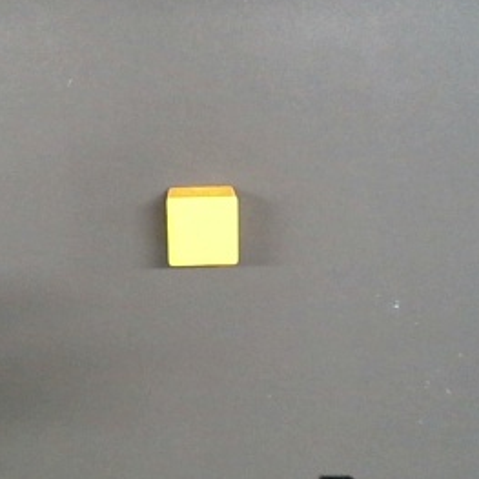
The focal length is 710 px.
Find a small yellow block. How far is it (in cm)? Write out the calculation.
Location: (201, 212)
Edge pixels: (169, 227), (238, 225)
Apparent span = √((238 - 169)² + (227 - 225)²) = 69 px
True span ≈ 4.9 cm
Depth = focal length · true span / apparent span = 710 · 4.9 / 69 = 50.4 cm
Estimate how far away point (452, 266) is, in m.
0.551
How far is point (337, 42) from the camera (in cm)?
51.9
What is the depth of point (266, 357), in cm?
57.6
